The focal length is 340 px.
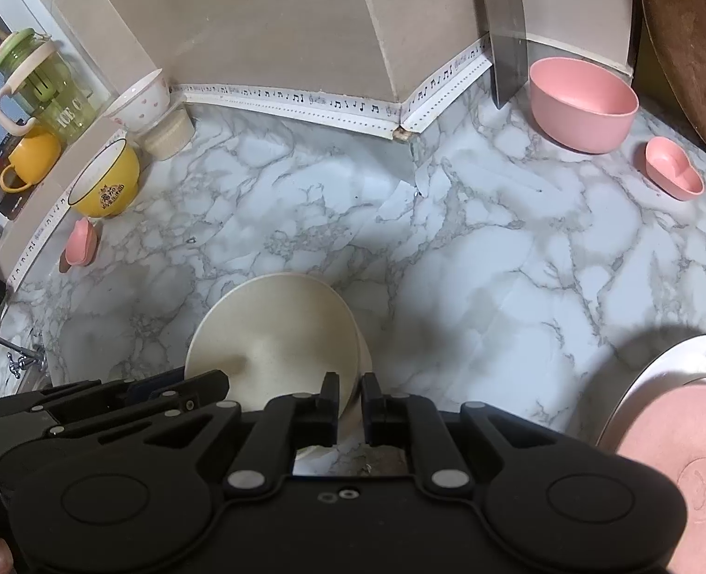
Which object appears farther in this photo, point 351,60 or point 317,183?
point 317,183

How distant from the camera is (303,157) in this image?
0.34m

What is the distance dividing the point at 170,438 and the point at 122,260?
0.39 m

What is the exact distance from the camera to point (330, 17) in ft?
0.60

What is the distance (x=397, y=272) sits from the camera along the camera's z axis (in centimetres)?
24.7

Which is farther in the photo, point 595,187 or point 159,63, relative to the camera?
point 159,63

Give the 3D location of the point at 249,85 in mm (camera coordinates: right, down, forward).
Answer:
(-115, -227, 328)

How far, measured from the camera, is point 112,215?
1.425 feet

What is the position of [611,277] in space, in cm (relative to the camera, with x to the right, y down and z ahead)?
(18.6, -0.9, 19.7)

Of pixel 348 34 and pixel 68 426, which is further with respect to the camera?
pixel 348 34

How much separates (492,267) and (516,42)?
0.853ft

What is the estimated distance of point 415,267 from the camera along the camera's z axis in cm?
24.5

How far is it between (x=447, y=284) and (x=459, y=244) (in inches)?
1.36

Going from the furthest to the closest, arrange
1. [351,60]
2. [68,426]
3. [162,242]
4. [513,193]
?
1. [162,242]
2. [513,193]
3. [351,60]
4. [68,426]

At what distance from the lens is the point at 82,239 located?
38.7 centimetres

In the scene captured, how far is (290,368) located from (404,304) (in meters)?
0.09

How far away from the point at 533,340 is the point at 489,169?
15.5cm

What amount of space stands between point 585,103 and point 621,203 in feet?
0.44

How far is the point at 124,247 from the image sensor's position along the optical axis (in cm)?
37.8

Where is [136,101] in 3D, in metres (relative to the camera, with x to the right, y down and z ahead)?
(-0.290, -0.254, 0.348)

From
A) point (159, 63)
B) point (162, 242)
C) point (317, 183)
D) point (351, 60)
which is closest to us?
point (351, 60)

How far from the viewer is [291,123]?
12.46 inches

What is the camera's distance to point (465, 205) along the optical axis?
260mm
